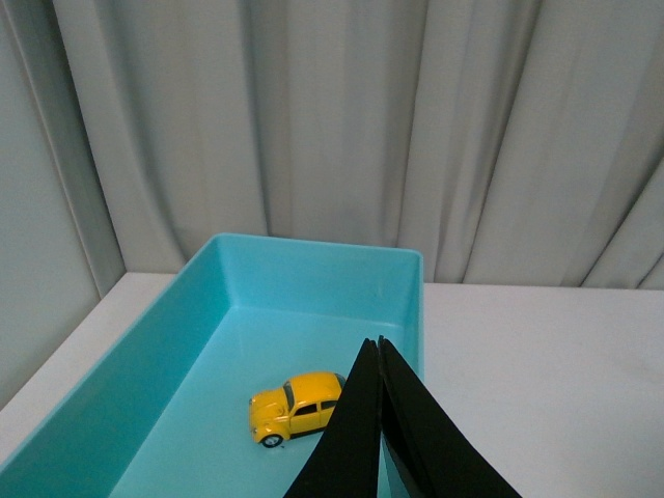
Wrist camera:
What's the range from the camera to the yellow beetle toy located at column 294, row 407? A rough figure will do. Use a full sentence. In this image, the depth of the yellow beetle toy located at column 294, row 407 is roughly 34 centimeters.
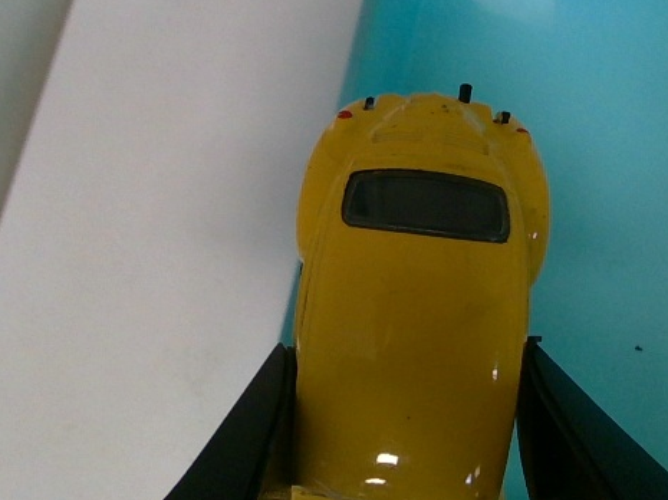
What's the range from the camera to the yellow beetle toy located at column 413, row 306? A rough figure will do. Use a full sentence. In this image, the depth of the yellow beetle toy located at column 413, row 306 is roughly 8 centimeters.
